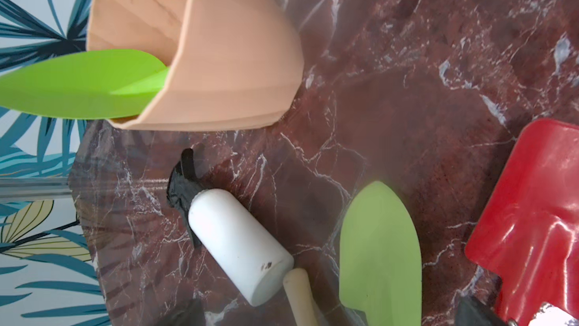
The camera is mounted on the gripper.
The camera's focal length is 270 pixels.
Sideways move to line up with the white spray bottle, please. No need to be exact. Tell me briefly.
Answer:
3 inches to the left, approximately.
Sideways move to line up with the red shovel, please. No need to be exact. Tell me briefly.
Answer:
5 inches to the right, approximately.
Is 10 inches more than the distance from the fingertips to the bare wooden handle? Return a boolean.
Answer:
true
how far forward along the tool axis is the white spray bottle relative to the finger tips
No need to be exact. Tell me briefly.
Answer:
4 inches in the pointing direction.
How far in the gripper's pointing direction does the red shovel lie beyond the fingertips? No need to be exact. Tell me briefly.
Answer:
2 inches or so.
